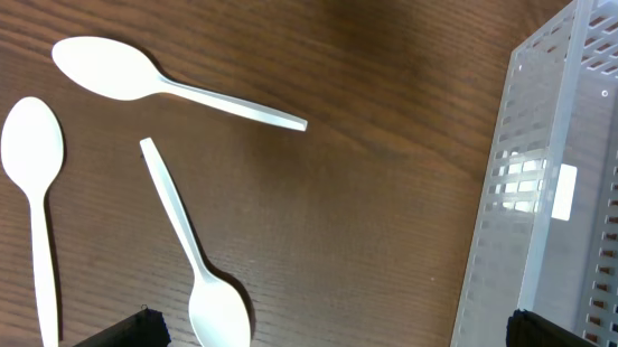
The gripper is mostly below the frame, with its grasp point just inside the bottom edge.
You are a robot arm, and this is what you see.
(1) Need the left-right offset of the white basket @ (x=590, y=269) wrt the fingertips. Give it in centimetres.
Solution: Estimate: 21.3 cm right.
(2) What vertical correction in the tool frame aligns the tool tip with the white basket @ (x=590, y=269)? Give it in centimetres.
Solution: Shift 10.7 cm down.
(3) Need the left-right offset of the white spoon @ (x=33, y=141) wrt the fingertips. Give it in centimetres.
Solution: Estimate: 20.3 cm left.
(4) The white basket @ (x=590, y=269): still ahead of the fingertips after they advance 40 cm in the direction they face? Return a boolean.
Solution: False
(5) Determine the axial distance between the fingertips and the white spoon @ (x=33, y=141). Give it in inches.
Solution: 6.5 in in the pointing direction.
